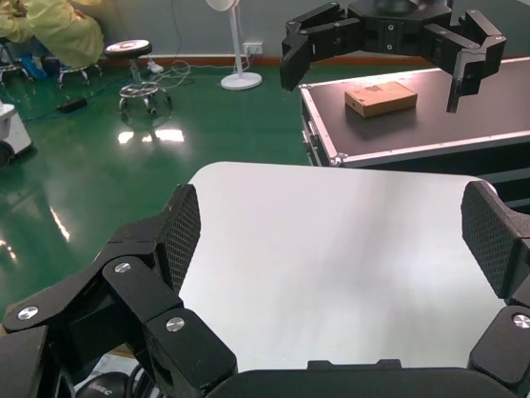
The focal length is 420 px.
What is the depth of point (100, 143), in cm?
238.8
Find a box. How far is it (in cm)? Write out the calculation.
Position in the image: (374, 100)
Opposite edges: (347, 106), (412, 91)
Size in pixels = √((412 − 347)² + (106 − 91)²) = 67 px
Physical size ≈ 25.8 cm
Distance from the camera = focal length × physical size ÷ size in pixels = 420 × 25.8 ÷ 67 = 161.7 cm
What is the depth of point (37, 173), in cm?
214.3
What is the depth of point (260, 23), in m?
3.135
